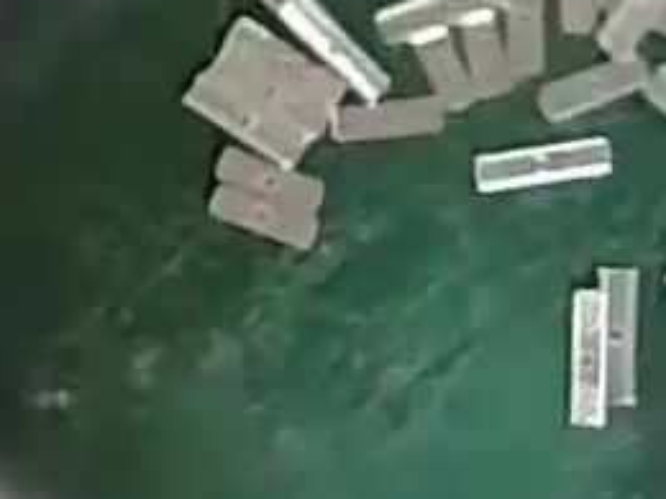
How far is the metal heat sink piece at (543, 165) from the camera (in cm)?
40.1
